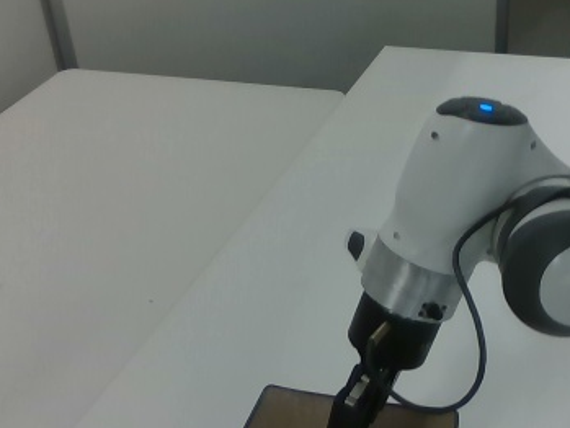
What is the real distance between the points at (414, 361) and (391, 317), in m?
0.044
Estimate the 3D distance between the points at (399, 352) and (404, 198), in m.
0.134
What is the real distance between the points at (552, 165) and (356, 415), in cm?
26.2
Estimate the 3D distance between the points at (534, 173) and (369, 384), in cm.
22.5
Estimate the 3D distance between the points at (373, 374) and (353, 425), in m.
0.047
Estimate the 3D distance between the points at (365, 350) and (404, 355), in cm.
3.4
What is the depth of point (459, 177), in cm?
76.8
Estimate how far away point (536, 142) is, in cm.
78.6
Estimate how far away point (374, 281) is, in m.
0.830
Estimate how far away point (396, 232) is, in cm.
81.0
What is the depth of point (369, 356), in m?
0.855
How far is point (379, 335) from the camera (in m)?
0.845
